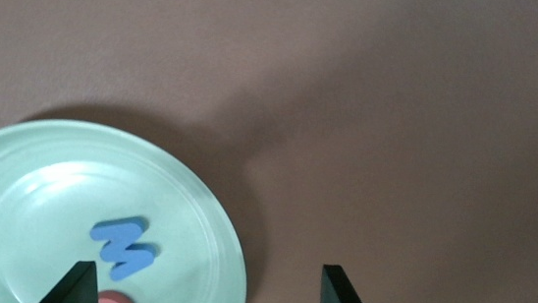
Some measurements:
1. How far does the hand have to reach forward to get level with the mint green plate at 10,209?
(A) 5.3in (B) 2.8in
(B) 2.8in
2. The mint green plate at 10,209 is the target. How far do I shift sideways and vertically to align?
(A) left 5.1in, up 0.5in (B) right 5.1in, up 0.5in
(A) left 5.1in, up 0.5in
